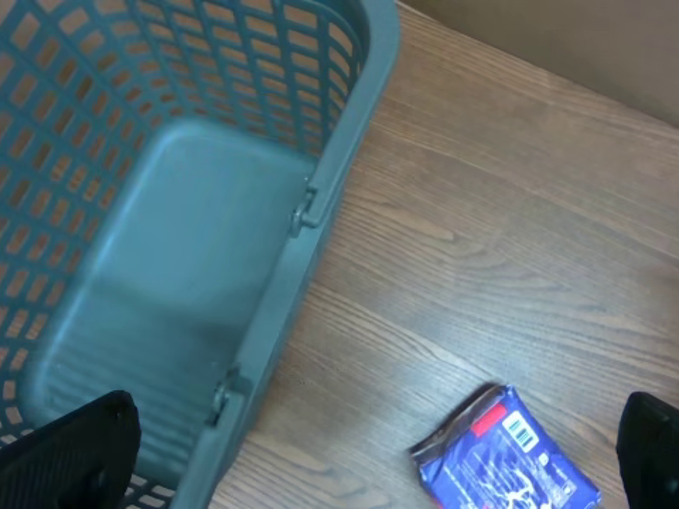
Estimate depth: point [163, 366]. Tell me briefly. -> The distance between the lens and point [163, 366] is 49.0 centimetres.
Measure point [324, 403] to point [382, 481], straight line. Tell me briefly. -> Point [324, 403] and point [382, 481] sit about 9.8 centimetres from each other.
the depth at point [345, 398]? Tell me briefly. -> Point [345, 398] lies at roughly 48.8 centimetres from the camera.
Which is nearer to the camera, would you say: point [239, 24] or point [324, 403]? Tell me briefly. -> Of point [239, 24] and point [324, 403], nearest the camera position is point [239, 24].
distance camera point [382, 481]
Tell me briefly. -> Along the camera's viewing axis, point [382, 481] is 46.6 centimetres out.
